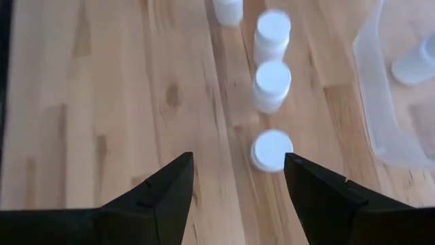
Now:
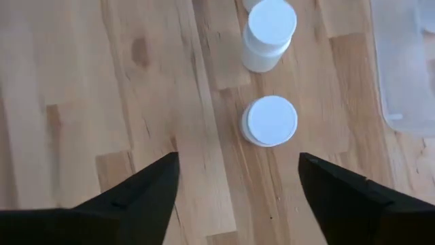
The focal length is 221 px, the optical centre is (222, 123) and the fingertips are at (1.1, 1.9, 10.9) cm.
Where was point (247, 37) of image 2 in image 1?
[255, 86]
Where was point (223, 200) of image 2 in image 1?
[235, 221]
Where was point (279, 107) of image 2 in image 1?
[279, 139]
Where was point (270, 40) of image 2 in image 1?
[271, 88]
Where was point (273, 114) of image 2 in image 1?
[274, 144]
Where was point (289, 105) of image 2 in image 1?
[287, 138]
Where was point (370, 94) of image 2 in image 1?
[360, 132]
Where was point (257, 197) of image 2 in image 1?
[265, 219]
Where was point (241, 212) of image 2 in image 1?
[250, 232]
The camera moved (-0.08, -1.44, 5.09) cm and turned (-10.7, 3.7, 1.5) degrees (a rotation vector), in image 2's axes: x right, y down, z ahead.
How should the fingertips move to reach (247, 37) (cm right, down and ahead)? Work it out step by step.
Match in image 1: (255, 86)
Lens distortion: small
Without the rotation = (255, 86) rotated by (10.7, -3.7, -1.5) degrees = (240, 41)
Disparity in x = 240 - 247 = -7 px, too small to triangulate
Depth by eye ≈ 17.2 cm
Right of the camera = (x - centre x) · depth / focal length = (247 - 222) · 17.2 / 221 = 1.9 cm
Down from the camera = (y - centre y) · depth / focal length = (37 - 123) · 17.2 / 221 = -6.7 cm
From the fingertips = (right, down, depth) - fingertips = (1.9, -6.7, 17.2) - (1.1, 1.9, 10.9) = (0.8, -8.6, 6.3) cm
Between the fingers? no
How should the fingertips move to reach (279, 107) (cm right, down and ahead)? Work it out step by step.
Match in image 1: (279, 139)
Lens distortion: small
Without the rotation = (279, 139) rotated by (10.7, -3.7, -1.5) degrees = (264, 96)
Disparity in x = 264 - 279 = -15 px
Pixels from centre = 264 - 222 = 42 px
Depth = (focal length · move right - pixels from centre · move ahead) / disparity = (221 · (-0.08) - 42 · 5.09) / (-15) = (-17.68 - 213.78) / (-15) = -231.46 / (-15) = 15.4 cm
Right of the camera = (x - centre x) · depth / focal length = (279 - 222) · 15.4 / 221 = 4.0 cm
Down from the camera = (y - centre y) · depth / focal length = (107 - 123) · 15.4 / 221 = -1.1 cm
From the fingertips = (right, down, depth) - fingertips = (4.0, -1.1, 15.4) - (1.1, 1.9, 10.9) = (2.9, -3.0, 4.5) cm
Between the fingers? no
